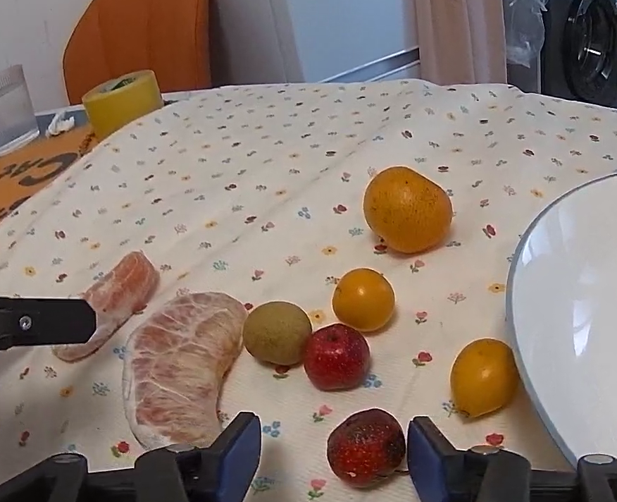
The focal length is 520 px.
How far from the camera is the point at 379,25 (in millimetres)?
1047

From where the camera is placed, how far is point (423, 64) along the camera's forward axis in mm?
1149

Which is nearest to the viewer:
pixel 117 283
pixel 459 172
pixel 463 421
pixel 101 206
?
pixel 463 421

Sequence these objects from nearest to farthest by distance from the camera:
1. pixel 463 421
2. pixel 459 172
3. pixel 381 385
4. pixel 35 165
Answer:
pixel 463 421 < pixel 381 385 < pixel 459 172 < pixel 35 165

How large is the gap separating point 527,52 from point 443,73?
368mm

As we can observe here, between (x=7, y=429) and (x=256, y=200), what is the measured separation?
200mm

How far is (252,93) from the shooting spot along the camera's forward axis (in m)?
0.53

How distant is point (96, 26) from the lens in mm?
1149

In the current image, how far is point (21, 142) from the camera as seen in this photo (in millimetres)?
604

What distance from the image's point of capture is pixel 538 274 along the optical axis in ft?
0.58

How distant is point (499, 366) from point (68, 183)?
344 millimetres

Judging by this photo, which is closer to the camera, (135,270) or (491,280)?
(491,280)

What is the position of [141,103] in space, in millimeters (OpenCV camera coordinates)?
(-167, -149, 496)

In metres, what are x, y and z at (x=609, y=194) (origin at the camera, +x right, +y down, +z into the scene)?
(0.133, -0.028, 0.207)

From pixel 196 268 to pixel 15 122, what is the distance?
1.589ft

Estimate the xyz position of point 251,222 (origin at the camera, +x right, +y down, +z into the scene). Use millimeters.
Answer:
(-34, -17, 310)

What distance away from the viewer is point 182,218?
325 mm

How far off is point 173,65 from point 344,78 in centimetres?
35.5

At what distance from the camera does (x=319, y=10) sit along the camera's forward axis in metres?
0.94

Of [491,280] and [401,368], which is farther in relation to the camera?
[491,280]

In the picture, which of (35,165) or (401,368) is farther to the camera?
(35,165)

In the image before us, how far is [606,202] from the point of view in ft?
0.67

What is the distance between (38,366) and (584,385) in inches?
9.73
